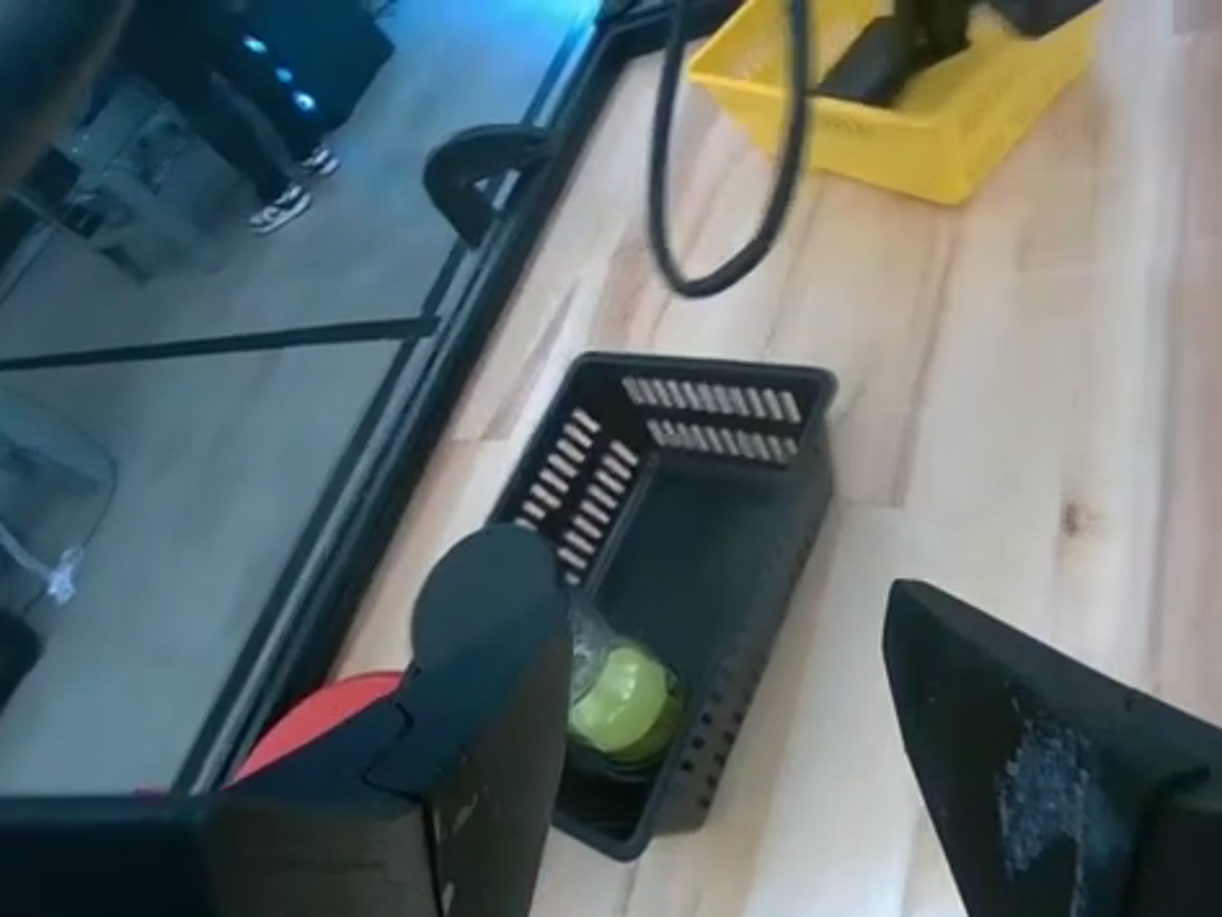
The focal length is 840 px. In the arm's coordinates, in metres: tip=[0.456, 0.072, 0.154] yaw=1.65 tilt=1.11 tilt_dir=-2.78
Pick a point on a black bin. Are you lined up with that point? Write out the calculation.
Black bin: pixel (683, 559)
Where the gripper would land, going straight down: (994, 883)
Gap right in the picture ≈ -0.084 m
Gap up in the picture ≈ 0.121 m
Picture right, in the arm's axes = (cos(yaw), sin(yaw)) = (cos(1.65), sin(1.65)) = (-0.079, 0.997)
Picture up, in the arm's axes = (-sin(yaw), cos(yaw)) = (-0.997, -0.079)
Move = gap right × picture right + gap up × picture up = -0.084 × (-0.079, 0.997) + 0.121 × (-0.997, -0.079) = (-0.114, -0.093) m
Target = tip + move = (0.456, 0.072) + (-0.114, -0.093) = (0.342, -0.021) m
Distance to move = √((-0.114)² + (-0.093)²) = 0.147 m
Lined up (within 0.02 m)? 0.147 ≥ 0.02, so no
